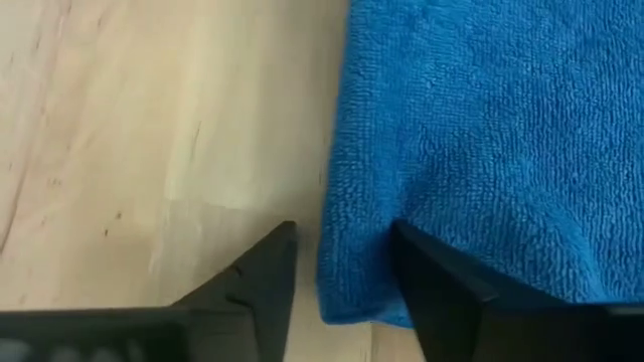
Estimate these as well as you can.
In the wrist-mounted camera's picture, how far above or below the tool's aim does the blue towel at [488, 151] appear (centimetres)? Reply in plain English.
Should be 2.7 cm up.

In this wrist-cam shot, is the blue towel right of the fingers? Yes or no?
Yes.

How much reach is still needed along the approach axis to get level with the blue towel (centimetres)? Reply in plain English.
0.6 cm more.

